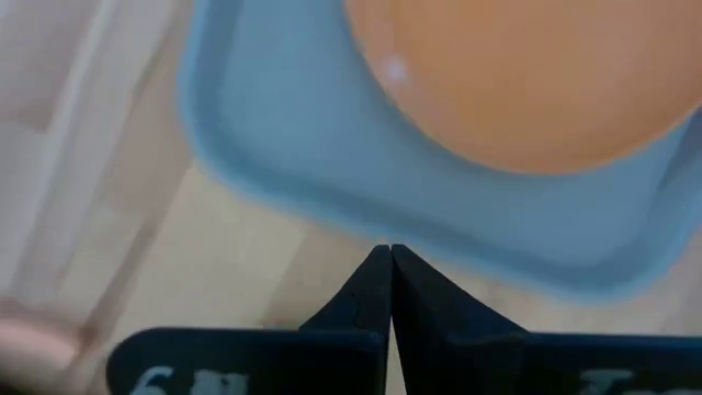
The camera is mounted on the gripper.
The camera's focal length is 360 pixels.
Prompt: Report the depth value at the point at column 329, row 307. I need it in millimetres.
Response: ~67 mm.

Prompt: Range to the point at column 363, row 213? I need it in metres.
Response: ~0.252 m.

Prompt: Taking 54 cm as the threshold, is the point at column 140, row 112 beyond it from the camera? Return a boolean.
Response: False

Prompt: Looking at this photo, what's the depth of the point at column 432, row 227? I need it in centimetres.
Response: ~25.6 cm.

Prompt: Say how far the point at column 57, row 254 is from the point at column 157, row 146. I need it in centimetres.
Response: ~11.0 cm.

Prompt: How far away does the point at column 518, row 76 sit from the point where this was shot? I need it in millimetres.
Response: ~228 mm.

